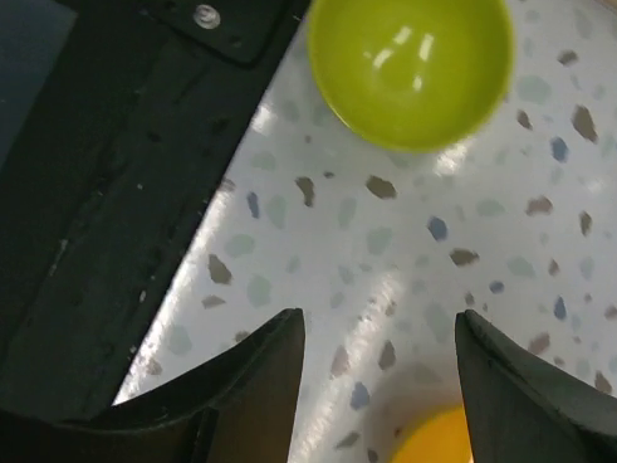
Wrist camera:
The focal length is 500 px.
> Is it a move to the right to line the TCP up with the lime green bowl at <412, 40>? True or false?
true
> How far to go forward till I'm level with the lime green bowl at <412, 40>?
roughly 206 mm
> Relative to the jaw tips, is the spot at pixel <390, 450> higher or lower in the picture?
lower
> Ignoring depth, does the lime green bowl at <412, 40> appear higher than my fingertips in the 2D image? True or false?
true
